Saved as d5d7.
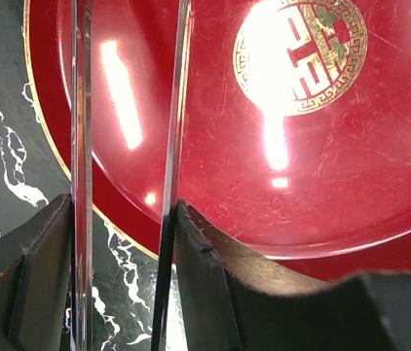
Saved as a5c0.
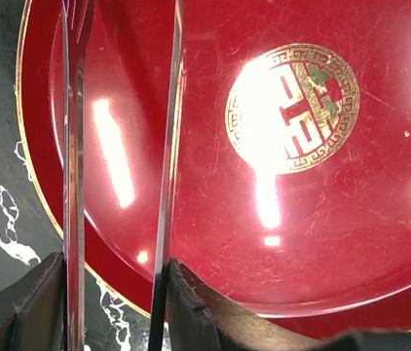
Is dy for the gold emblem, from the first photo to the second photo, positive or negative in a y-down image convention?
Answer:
Positive
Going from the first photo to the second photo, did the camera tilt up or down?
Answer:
Up
